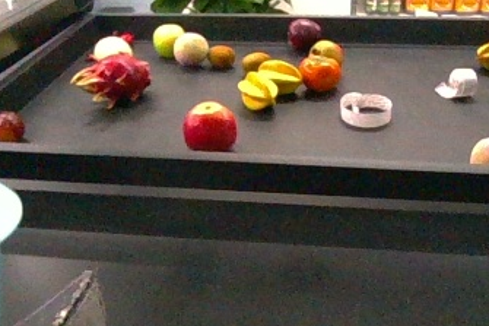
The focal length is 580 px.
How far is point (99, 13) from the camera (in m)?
1.52
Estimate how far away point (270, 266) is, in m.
0.75
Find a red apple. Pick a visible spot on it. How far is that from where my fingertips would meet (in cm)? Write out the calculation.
Where the fingertips would meet: at (326, 286), depth ≈ 10.0 cm
Red apple: at (210, 126), depth ≈ 98.3 cm
Forward = object depth - fingertip depth = 98.3 - 10.0 = 88.3 cm
Right of the fingertips ≈ -12.6 cm
Down from the fingertips ≈ -7.2 cm
Total distance = sqrt(forward^2 + right^2 + down^2) = sqrt(88.3^2 + (-12.6)^2 + (-7.2)^2) = 89.5 cm
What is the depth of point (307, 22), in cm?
138.2
